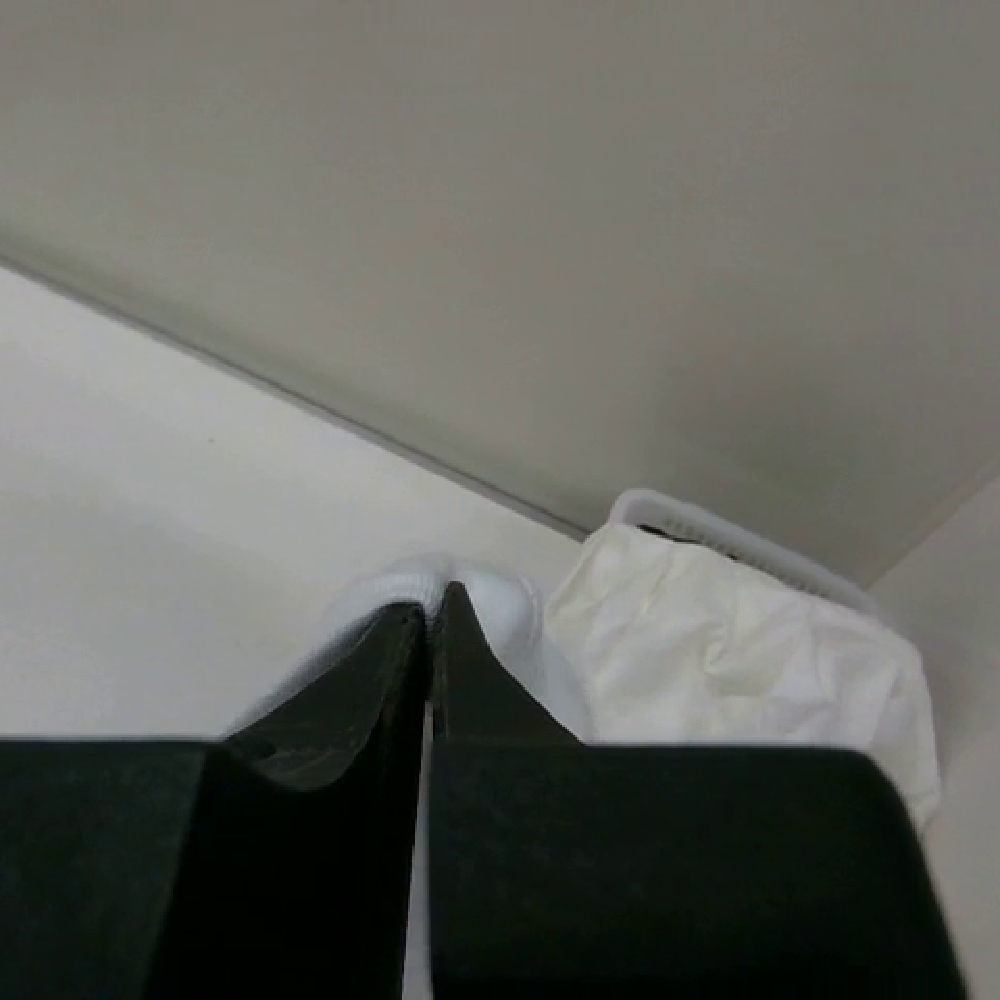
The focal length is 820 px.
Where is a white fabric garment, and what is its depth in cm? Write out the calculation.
Location: (690, 646)
Endpoints: (547, 616), (930, 716)
Size in pixels = sqrt((930 - 547)**2 + (716 - 616)**2) = 396 px
Real size ~ 26.5 cm
Distance = focal length * real size / size in pixels = 820 * 26.5 / 396 = 54.9 cm
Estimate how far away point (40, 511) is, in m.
0.666
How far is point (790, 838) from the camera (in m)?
0.031
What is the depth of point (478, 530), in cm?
78.7
